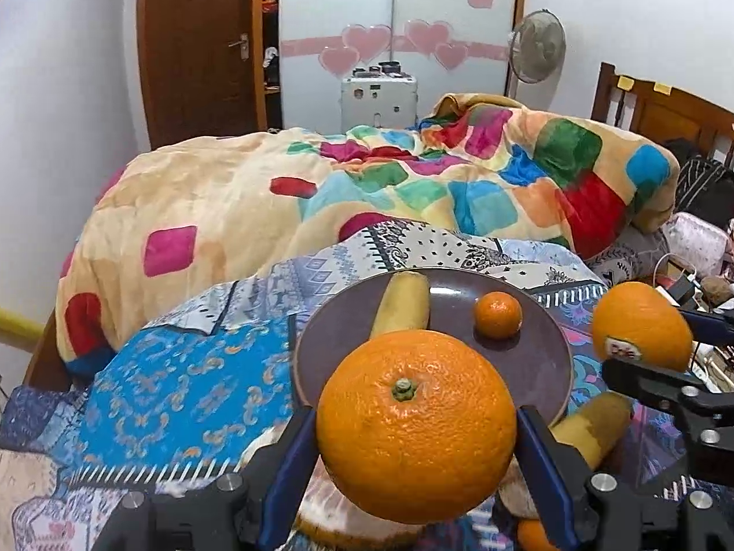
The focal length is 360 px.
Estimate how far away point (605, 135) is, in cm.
57.0
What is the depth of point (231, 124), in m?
1.94
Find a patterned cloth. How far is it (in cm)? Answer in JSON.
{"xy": [186, 387], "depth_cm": 23.0}
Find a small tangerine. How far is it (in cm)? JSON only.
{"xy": [498, 316], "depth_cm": 25.7}
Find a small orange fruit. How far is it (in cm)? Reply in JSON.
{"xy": [536, 540], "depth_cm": 14.2}
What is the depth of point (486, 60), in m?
1.71
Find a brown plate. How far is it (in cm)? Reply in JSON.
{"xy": [539, 369], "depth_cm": 24.2}
